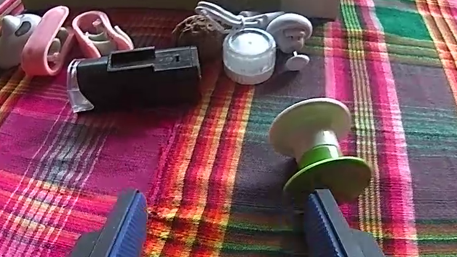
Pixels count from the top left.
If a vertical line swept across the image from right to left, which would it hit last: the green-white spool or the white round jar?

the white round jar

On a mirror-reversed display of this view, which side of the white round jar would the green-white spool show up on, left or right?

left

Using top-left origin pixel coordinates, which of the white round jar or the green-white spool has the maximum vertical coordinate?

the green-white spool

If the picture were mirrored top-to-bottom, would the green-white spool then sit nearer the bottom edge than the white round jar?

no

